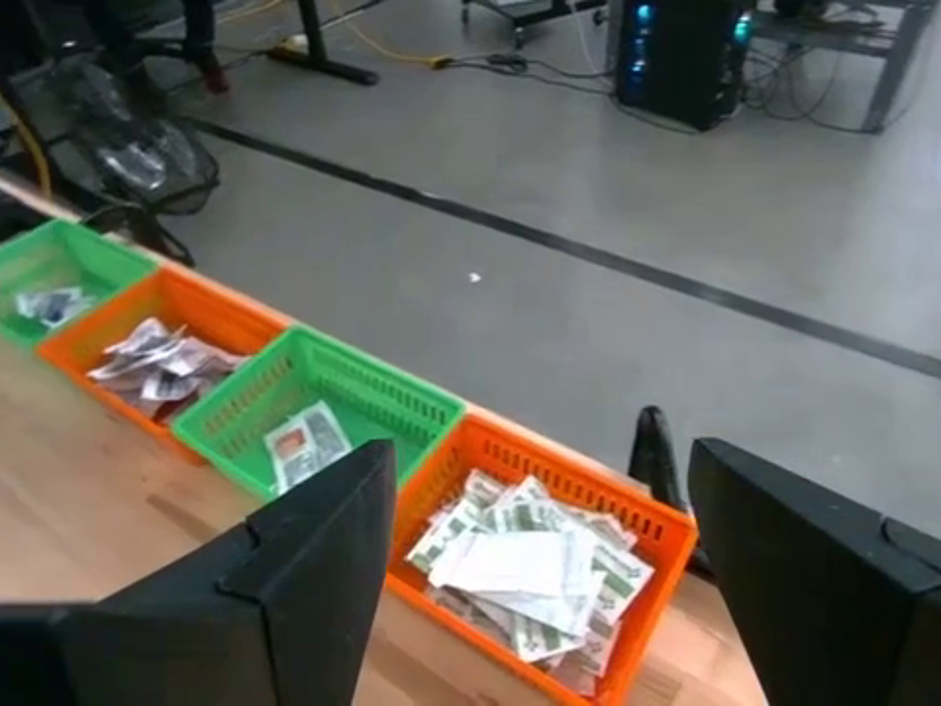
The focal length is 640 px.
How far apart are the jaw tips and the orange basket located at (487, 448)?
285 mm

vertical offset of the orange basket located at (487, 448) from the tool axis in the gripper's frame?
down by 137 mm

